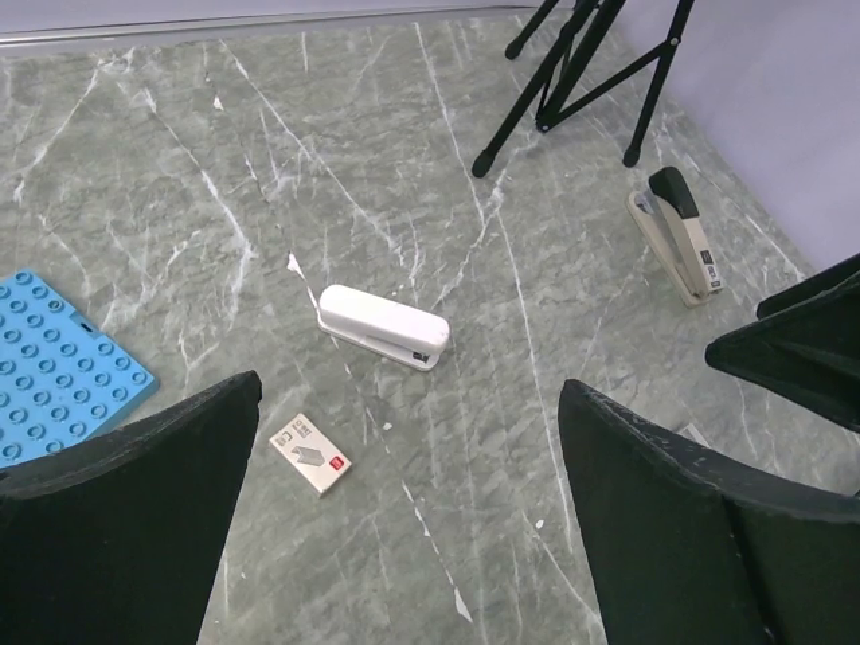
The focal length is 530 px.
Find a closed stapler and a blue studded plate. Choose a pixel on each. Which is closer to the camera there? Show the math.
Closed stapler: at (383, 327), depth ~ 40.4 cm
Blue studded plate: at (61, 370), depth ~ 35.1 cm
Comparison: 35.1 < 40.4
Answer: blue studded plate
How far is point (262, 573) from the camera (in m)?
0.347
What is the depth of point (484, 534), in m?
0.398
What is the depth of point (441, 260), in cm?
50.2
